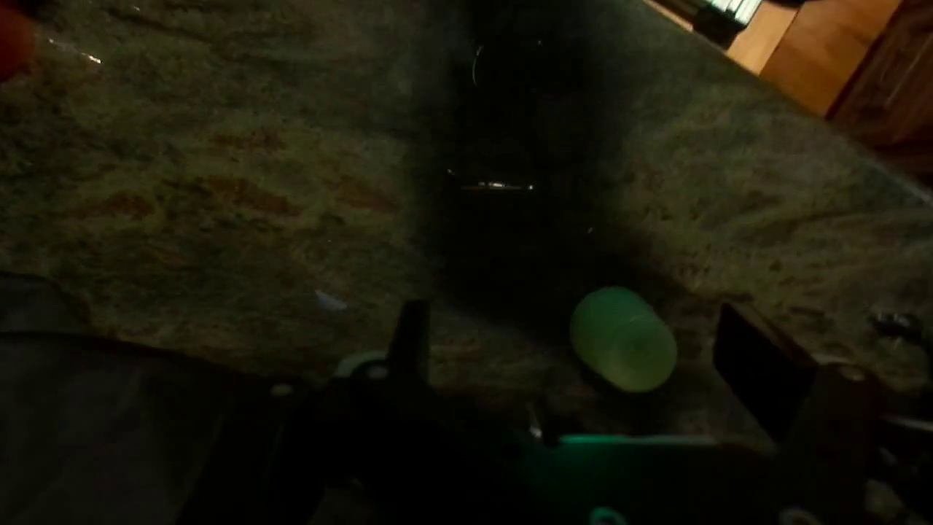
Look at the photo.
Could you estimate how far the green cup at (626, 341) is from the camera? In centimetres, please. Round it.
40 centimetres.
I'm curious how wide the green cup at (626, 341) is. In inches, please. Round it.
3 inches.
